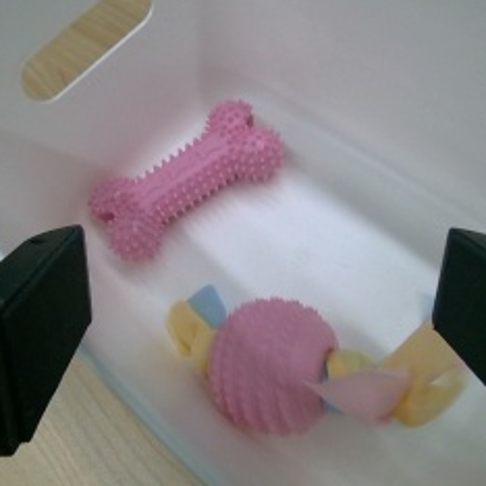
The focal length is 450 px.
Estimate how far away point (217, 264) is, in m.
0.263
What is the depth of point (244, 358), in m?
0.209
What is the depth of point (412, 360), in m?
0.210
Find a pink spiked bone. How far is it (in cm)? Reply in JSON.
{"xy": [237, 152], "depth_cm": 25.9}
